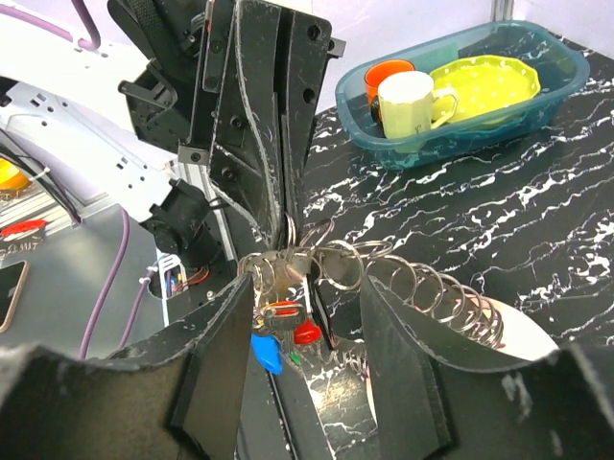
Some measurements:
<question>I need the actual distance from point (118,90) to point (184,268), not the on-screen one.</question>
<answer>Approximately 35.0 centimetres.</answer>
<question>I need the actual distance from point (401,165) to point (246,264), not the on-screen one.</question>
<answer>Approximately 50.3 centimetres.</answer>
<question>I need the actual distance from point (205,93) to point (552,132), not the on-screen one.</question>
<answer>Approximately 58.8 centimetres.</answer>
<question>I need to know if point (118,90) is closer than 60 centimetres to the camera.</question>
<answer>Yes</answer>
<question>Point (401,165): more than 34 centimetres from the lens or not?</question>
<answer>Yes</answer>
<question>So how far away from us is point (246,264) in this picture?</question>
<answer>17.4 centimetres, roughly.</answer>
